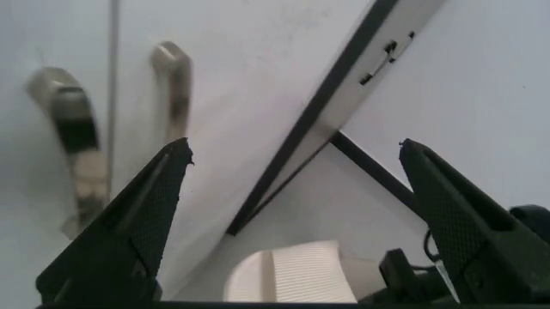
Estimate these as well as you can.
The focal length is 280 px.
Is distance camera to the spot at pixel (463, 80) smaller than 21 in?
No.
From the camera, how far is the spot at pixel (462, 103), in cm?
94.9 cm.
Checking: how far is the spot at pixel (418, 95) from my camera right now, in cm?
99.7 cm.
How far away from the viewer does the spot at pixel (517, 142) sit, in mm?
909 mm.
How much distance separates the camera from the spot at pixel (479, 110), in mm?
933 mm.
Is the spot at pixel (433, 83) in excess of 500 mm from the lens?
Yes.
